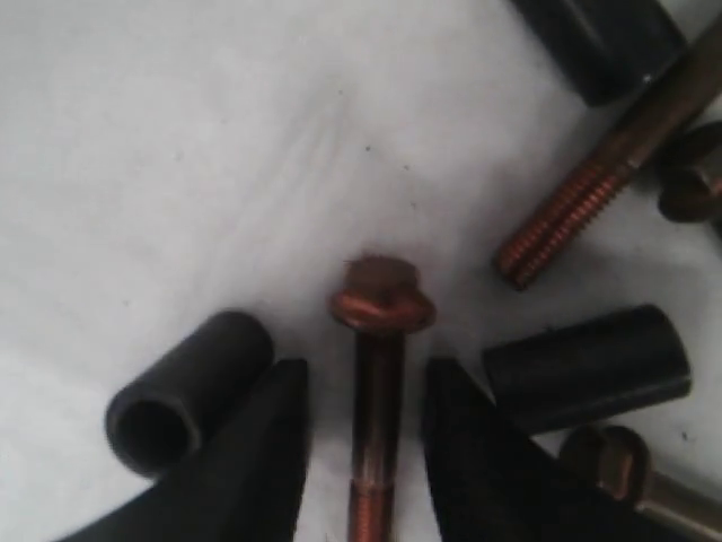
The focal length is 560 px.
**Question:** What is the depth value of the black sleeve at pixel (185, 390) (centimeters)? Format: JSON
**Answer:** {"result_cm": 8.8}

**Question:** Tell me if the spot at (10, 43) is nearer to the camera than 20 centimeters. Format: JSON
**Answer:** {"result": true}

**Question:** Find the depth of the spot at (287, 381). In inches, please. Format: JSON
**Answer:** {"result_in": 4.0}

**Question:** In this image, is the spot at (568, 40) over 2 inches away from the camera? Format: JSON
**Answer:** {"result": true}

